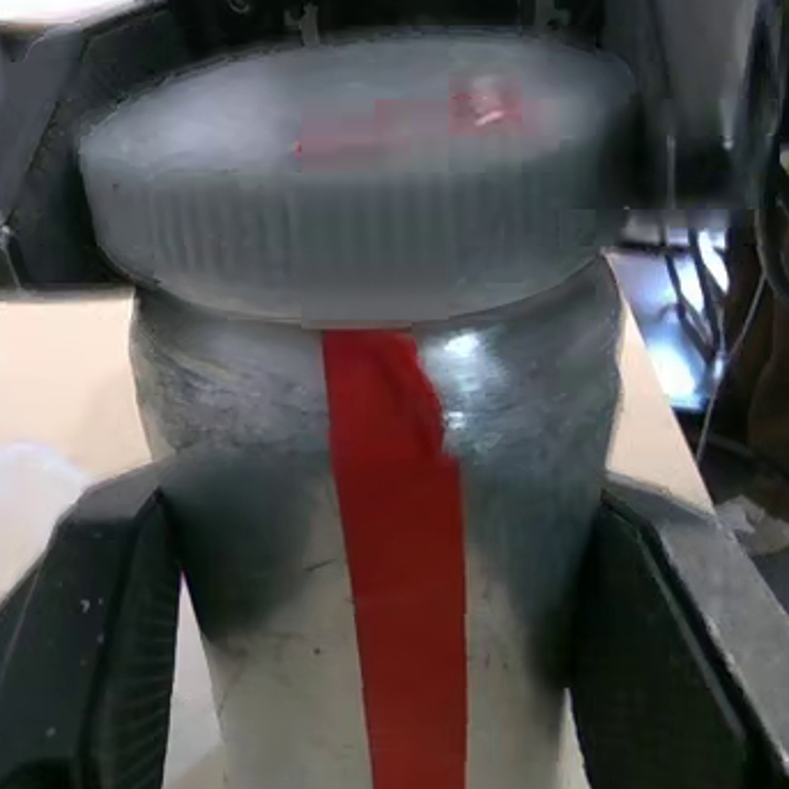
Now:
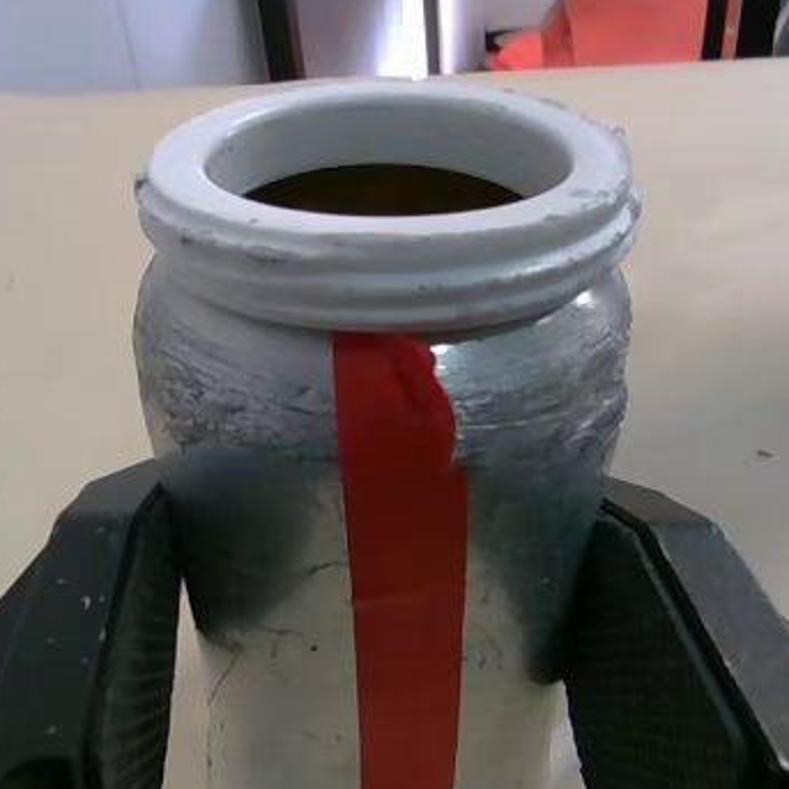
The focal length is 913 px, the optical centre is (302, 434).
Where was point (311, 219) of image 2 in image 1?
moved
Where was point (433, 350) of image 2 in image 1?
moved
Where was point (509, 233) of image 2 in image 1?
moved
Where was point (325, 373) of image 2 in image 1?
moved
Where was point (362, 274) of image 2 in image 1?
moved
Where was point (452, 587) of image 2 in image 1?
on the gripper
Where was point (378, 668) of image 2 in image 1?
on the gripper
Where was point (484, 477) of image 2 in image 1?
on the gripper
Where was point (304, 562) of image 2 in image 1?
on the gripper
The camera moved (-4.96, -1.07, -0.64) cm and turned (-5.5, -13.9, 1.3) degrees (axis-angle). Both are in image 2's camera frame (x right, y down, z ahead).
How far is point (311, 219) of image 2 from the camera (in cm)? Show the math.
In image 1: it moved, so can't triangulate
Depth ~ 6.6 cm
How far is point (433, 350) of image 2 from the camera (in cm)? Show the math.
In image 1: it moved, so can't triangulate
Depth ~ 6.5 cm
